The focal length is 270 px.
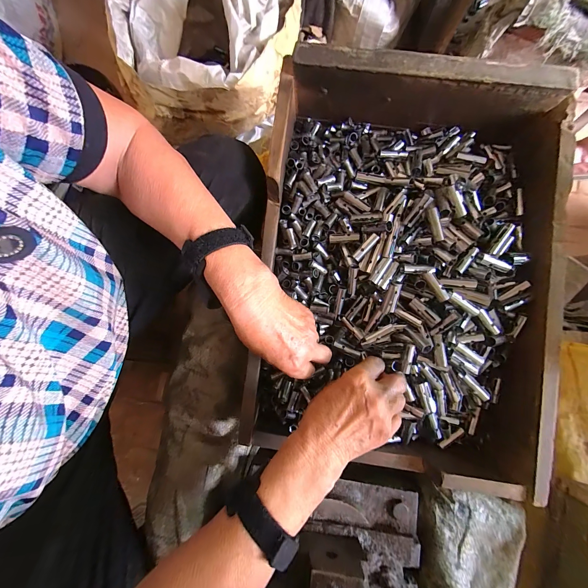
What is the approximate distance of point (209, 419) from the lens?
0.370 metres

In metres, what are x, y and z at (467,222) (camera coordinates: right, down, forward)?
(0.201, -0.083, 0.312)

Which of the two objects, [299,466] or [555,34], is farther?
[555,34]

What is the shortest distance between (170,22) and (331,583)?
98.6 cm

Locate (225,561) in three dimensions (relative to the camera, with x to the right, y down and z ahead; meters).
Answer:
(-0.052, 0.205, 0.206)

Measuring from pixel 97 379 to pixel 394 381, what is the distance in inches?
12.88

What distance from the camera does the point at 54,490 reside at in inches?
13.96

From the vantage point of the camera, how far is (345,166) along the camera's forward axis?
0.347 meters

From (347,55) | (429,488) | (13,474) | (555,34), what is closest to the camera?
(13,474)

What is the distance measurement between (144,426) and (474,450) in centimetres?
79.3

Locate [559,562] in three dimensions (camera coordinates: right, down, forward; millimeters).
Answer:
(335, 338, 338)

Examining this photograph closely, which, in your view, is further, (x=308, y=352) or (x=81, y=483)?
(x=81, y=483)

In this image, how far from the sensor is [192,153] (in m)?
0.322

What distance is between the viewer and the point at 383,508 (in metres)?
0.328

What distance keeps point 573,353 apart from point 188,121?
75.6 centimetres

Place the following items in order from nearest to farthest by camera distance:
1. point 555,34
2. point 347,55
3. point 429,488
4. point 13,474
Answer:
point 13,474, point 347,55, point 429,488, point 555,34

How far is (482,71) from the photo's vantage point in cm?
28.9

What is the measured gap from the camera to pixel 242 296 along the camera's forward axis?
253 millimetres

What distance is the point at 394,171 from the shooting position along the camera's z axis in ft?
1.156

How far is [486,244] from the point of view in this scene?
1.038 ft

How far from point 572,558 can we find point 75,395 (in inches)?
24.37

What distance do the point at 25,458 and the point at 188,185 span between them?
0.893 ft

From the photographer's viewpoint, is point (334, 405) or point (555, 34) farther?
point (555, 34)
